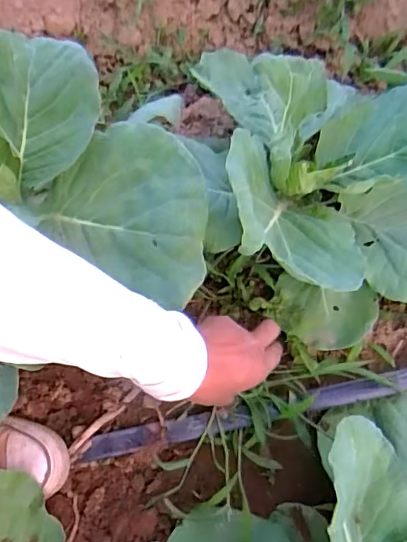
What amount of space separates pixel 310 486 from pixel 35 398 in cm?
29.0

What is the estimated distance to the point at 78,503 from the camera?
0.448 metres

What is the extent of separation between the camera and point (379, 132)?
53.2cm

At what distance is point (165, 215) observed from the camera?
42.4cm

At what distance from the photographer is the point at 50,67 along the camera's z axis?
0.440m

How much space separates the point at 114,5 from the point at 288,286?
569 mm

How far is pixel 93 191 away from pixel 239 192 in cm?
15.0

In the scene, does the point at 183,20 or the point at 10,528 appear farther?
the point at 183,20

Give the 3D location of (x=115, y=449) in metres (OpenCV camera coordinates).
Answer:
(-0.084, 0.169, 0.454)

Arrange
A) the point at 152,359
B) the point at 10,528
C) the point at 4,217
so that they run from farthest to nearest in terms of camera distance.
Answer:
the point at 10,528, the point at 152,359, the point at 4,217

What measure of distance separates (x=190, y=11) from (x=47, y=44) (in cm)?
46.8

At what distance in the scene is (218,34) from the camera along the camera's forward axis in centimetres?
86.6

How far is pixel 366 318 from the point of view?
49.3 cm

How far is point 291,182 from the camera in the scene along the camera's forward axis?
0.490 m

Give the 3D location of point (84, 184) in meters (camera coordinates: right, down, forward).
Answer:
(-0.110, -0.077, 0.467)

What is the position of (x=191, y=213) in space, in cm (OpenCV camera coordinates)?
(-1.0, -4.4, 41.1)

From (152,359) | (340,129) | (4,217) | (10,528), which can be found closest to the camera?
(4,217)

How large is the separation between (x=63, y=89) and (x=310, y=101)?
24.0cm

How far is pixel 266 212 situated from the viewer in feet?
1.605

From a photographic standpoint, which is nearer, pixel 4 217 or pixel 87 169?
pixel 4 217

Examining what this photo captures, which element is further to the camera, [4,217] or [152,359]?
[152,359]

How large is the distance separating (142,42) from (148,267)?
1.732 feet

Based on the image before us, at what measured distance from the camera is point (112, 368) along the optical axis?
1.063ft
